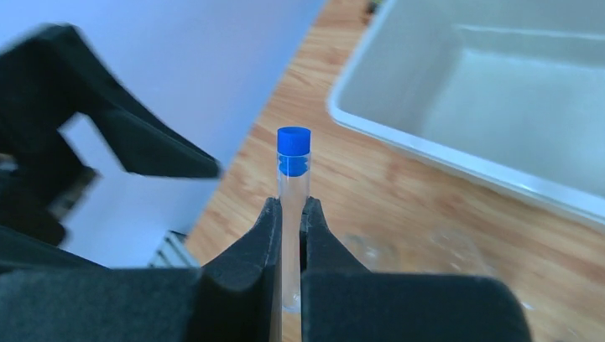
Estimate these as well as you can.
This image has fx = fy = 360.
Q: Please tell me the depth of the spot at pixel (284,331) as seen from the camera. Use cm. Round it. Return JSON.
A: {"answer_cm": 8}
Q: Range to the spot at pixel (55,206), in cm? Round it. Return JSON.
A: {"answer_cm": 22}
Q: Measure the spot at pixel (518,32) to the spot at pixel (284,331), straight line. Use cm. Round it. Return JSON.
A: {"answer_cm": 44}
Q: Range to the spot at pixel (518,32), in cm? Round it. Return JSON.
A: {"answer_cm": 39}
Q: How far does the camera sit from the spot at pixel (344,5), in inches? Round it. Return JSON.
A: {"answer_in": 26}
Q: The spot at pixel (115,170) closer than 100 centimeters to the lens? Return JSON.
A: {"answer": true}
